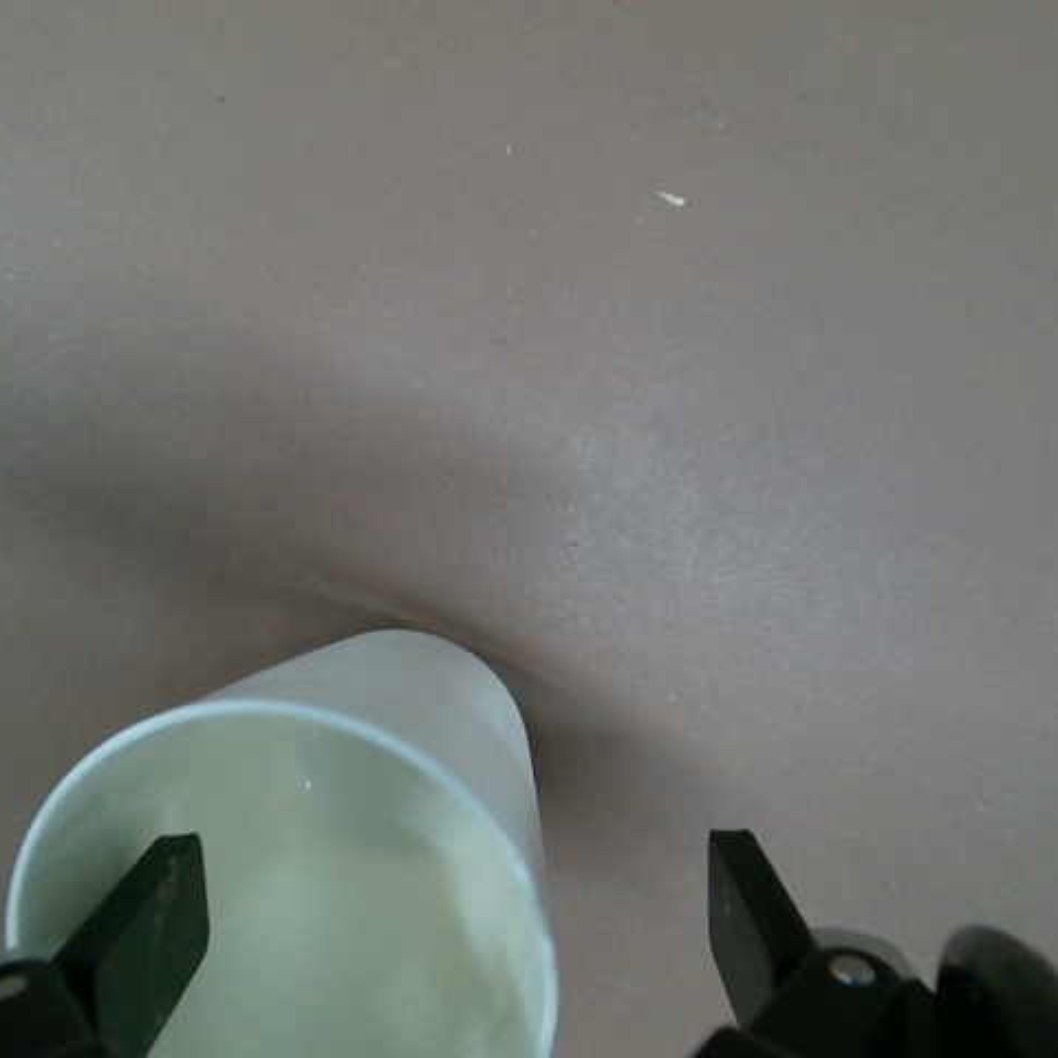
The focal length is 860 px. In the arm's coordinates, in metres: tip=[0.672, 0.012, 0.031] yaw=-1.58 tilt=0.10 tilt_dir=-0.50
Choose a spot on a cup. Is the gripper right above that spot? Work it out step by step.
Cup: pixel (353, 783)
Where the gripper would land: (457, 792)
Offset right in the image ≈ -0.023 m
Offset up in the image ≈ 0.002 m
Image right, in the arm's axes = (cos(yaw), sin(yaw)) = (cos(-1.58), sin(-1.58)) = (-0.009, -1.000)
Image up, in the arm's axes = (-sin(yaw), cos(yaw)) = (1.000, -0.009)
Move = offset right * image right + offset up * image up = -0.023 * (-0.009, -1.000) + 0.002 * (1.000, -0.009) = (0.002, 0.023) m
New position = tip + move = (0.672, 0.012) + (0.002, 0.023) = (0.674, 0.035) m
Length of the move = sqrt(0.002^2 + 0.023^2) = 0.023 m
Lined up (within 0.02 m)? 0.023 >= 0.02, so no
